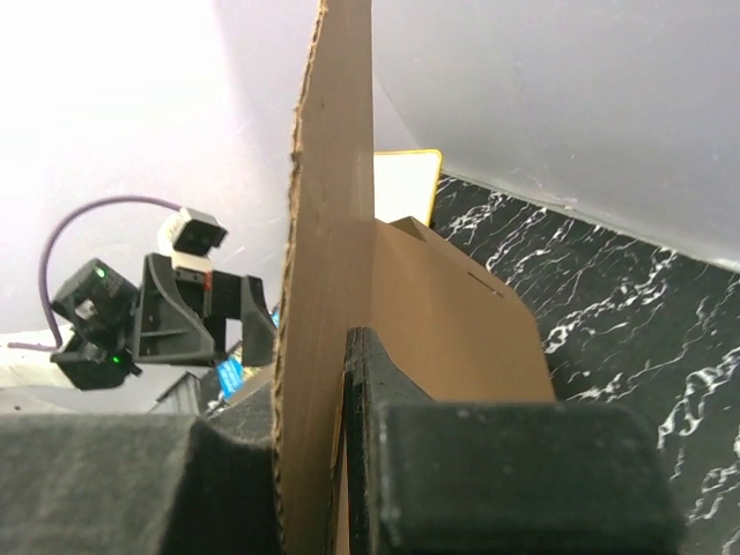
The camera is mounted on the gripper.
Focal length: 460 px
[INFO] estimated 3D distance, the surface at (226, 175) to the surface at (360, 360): 87.5 cm
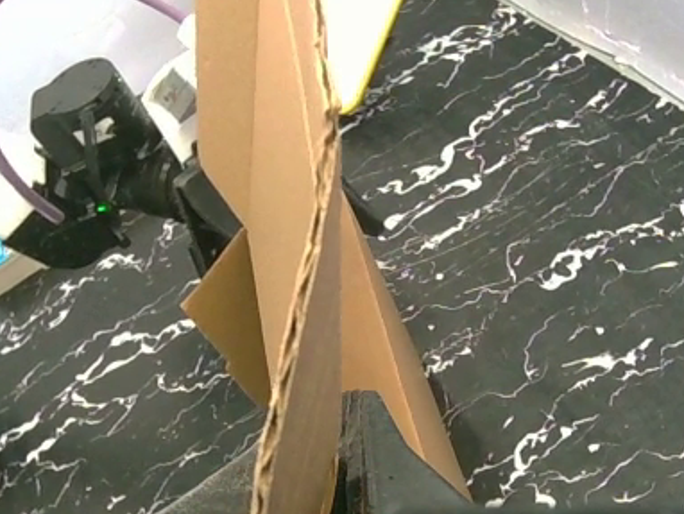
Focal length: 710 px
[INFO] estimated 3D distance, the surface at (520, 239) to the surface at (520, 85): 19.1 cm
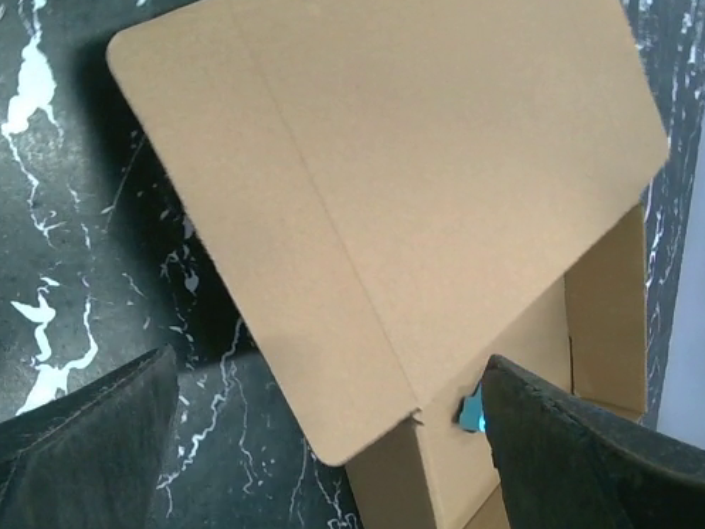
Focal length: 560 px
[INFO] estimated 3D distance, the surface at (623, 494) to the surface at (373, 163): 17.7 cm
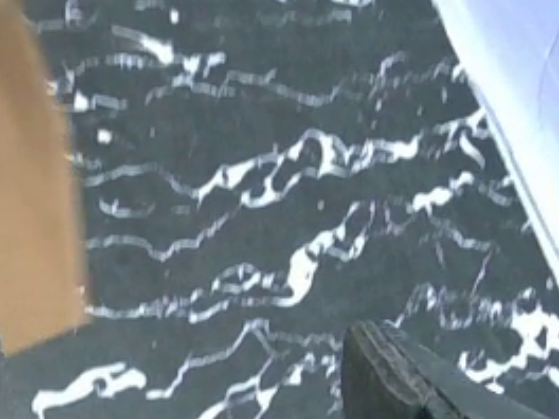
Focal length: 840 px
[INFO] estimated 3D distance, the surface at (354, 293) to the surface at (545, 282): 13.8 cm
